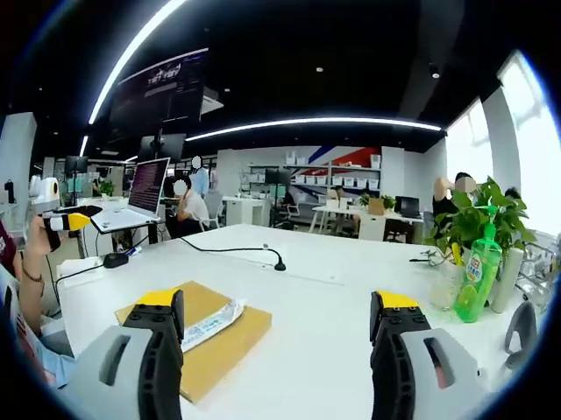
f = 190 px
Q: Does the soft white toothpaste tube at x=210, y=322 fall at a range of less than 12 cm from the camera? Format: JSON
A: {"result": false}
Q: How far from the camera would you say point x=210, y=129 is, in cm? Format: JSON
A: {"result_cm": 436.5}
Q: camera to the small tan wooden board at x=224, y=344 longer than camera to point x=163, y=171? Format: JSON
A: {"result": false}
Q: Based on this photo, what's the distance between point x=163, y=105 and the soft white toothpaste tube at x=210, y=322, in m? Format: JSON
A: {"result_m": 0.762}
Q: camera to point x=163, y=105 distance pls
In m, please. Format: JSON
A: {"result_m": 0.549}
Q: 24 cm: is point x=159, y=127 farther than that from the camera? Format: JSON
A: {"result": true}
